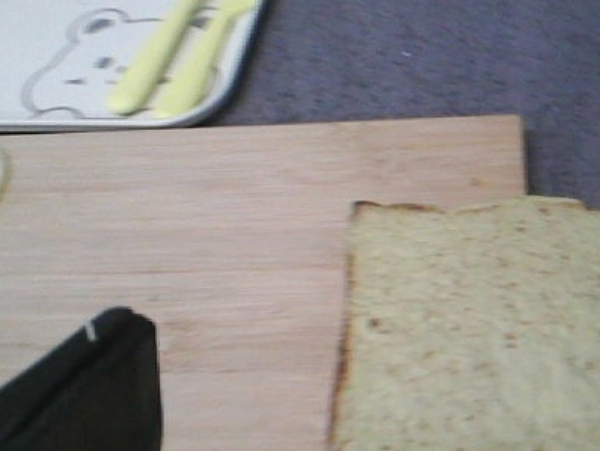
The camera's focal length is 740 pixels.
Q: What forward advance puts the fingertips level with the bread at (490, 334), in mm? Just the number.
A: 136
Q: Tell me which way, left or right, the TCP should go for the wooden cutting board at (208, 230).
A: left
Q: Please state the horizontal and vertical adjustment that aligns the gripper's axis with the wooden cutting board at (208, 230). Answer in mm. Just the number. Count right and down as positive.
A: -80, 80
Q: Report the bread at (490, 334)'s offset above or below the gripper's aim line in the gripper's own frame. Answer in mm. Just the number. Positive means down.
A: 88
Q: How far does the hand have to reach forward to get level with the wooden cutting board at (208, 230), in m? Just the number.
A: 0.204
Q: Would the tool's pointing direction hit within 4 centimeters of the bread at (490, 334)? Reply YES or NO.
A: NO.
